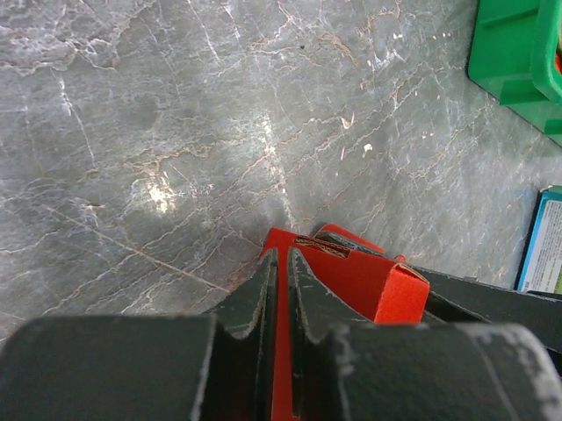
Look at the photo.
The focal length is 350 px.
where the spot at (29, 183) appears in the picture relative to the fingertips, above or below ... above
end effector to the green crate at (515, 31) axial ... 175 millimetres
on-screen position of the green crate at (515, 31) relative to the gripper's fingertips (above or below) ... above
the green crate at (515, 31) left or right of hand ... right
